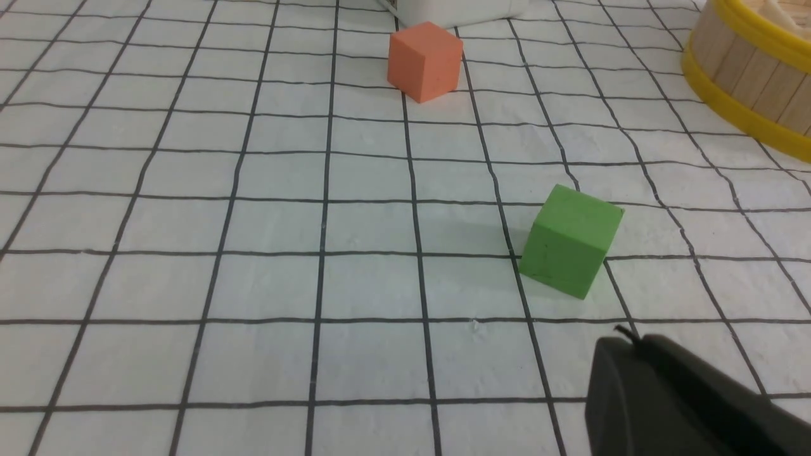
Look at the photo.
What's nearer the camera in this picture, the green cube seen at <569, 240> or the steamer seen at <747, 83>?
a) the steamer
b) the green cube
b
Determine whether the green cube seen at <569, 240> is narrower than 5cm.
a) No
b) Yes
b
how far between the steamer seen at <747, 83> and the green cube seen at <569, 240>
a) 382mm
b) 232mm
b
